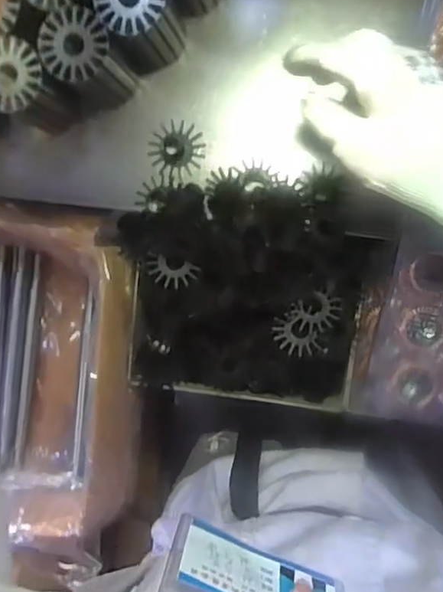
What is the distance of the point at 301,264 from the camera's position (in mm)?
510

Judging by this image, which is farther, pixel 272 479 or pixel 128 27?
pixel 272 479

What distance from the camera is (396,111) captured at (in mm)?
333

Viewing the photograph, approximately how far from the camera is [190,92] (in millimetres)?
528

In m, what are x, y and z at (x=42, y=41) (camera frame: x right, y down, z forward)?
(-0.133, -0.189, 0.460)

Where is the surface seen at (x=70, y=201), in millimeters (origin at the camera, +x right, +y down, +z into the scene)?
(-136, -85, 546)

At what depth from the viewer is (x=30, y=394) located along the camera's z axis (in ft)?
2.208

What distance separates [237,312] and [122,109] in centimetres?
20.5

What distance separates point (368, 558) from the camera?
348 millimetres

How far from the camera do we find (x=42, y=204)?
0.547m

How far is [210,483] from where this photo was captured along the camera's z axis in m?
0.553

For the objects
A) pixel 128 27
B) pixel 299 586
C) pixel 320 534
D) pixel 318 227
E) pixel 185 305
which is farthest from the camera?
pixel 185 305

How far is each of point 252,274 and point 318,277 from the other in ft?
0.191

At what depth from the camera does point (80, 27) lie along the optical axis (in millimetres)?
451

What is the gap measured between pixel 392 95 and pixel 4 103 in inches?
11.63

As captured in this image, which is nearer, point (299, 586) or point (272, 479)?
point (299, 586)

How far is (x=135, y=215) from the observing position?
1.744 ft

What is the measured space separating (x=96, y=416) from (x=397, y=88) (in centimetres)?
38.0

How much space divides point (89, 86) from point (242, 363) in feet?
0.874

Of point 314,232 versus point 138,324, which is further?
point 138,324

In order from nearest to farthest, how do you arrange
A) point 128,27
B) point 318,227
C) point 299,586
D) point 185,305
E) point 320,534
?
point 299,586 < point 320,534 < point 128,27 < point 318,227 < point 185,305

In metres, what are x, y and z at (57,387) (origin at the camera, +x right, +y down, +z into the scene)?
(-0.183, 0.104, 0.670)

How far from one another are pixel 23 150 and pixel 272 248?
240 millimetres
